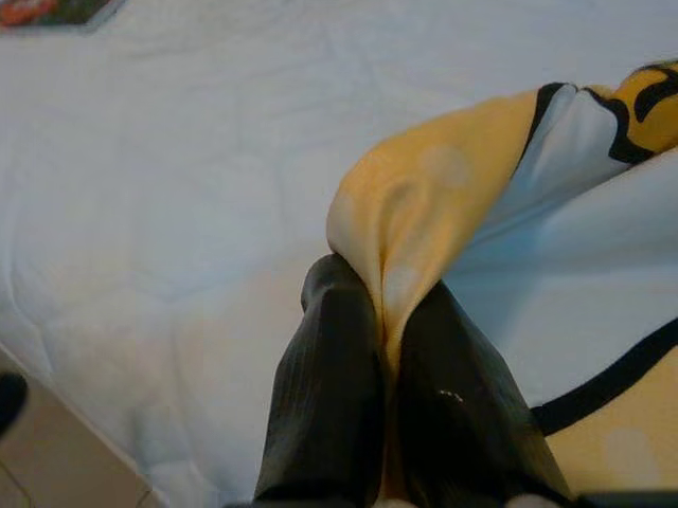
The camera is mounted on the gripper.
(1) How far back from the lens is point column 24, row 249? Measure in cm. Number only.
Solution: 34.8
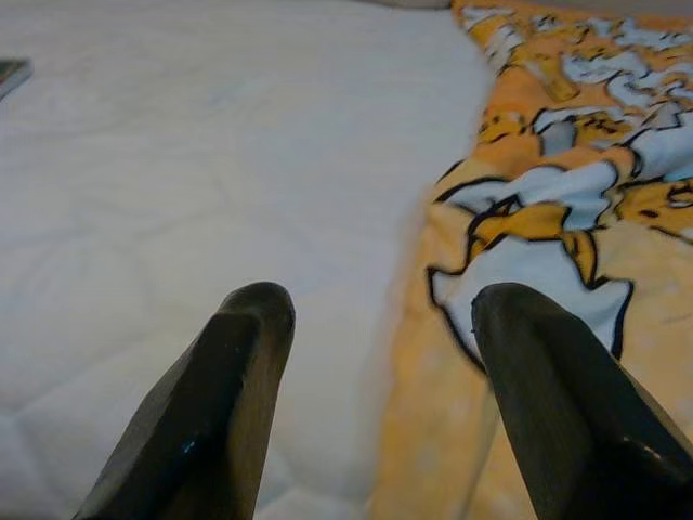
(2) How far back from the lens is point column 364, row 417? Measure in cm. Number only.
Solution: 24.4
